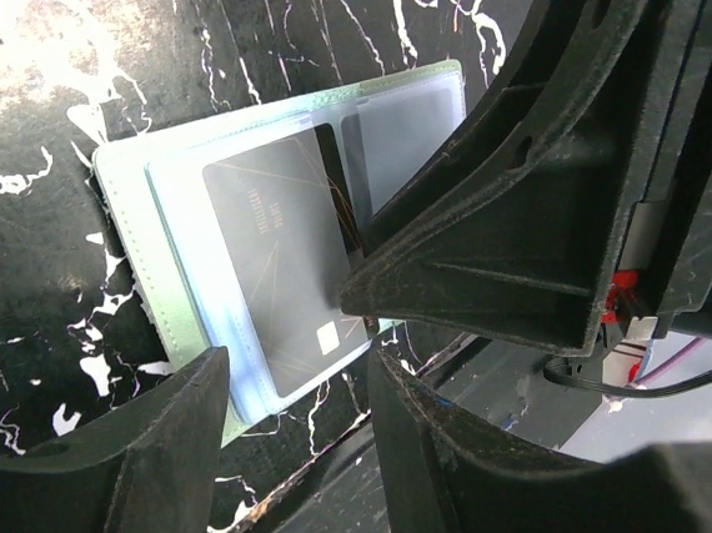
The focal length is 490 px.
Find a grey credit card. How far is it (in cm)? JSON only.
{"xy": [277, 192], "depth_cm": 16.8}
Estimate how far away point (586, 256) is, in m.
0.136
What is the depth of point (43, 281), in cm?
14.0
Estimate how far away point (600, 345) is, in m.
0.349
